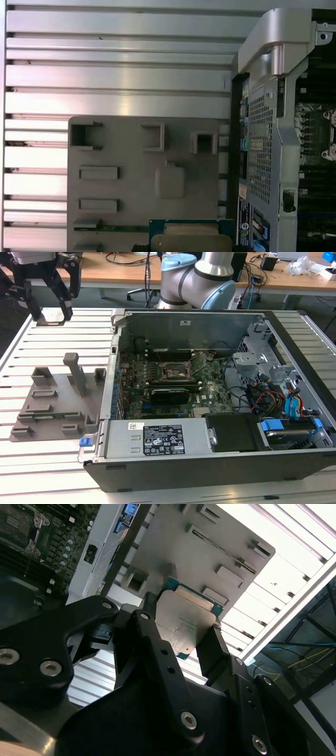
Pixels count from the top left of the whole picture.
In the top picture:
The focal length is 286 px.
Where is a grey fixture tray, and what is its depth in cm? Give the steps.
Position in the image: (146, 186)
Edge pixels: (67, 188), (220, 190)
Span in pixels = √((220 - 67)² + (190 - 188)²) = 153 px
Physical span ≈ 22.2 cm
Distance = focal length × physical span / span in pixels = 286 × 22.2 / 153 = 41.5 cm
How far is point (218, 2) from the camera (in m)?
0.41
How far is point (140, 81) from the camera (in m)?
0.41
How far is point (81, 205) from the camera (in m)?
0.40
